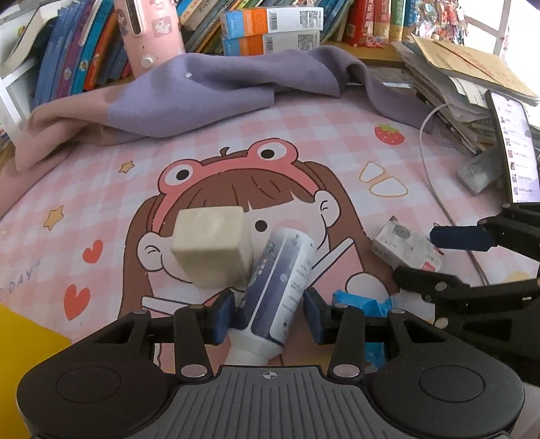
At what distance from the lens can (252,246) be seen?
16.9 cm

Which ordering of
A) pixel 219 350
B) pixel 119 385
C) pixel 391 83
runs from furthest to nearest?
pixel 391 83 → pixel 219 350 → pixel 119 385

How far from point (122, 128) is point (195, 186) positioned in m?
0.126

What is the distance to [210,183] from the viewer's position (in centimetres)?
22.9

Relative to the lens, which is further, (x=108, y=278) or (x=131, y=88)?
(x=131, y=88)

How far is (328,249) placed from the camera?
184 millimetres

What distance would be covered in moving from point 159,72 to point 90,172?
0.143m

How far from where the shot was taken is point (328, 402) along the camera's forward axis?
4.7cm

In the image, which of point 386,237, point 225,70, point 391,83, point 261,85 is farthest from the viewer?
point 391,83

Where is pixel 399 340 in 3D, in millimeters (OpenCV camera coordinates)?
(41, 37, 68)

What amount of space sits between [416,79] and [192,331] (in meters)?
0.422

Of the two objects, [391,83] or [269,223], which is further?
[391,83]

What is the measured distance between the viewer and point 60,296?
165 mm

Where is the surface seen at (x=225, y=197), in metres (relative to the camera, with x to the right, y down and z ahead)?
(-0.038, -0.019, 0.218)

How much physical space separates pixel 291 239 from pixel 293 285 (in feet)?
0.092

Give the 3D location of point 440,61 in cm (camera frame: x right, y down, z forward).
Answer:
(20.0, -19.1, 21.5)

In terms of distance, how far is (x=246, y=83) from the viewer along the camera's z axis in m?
0.280

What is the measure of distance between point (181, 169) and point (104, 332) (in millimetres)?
196

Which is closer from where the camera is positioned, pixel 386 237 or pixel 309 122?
pixel 386 237

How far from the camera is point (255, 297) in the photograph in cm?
13.3

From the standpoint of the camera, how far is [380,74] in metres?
0.330

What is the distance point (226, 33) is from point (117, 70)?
0.206m

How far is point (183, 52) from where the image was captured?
1.000ft
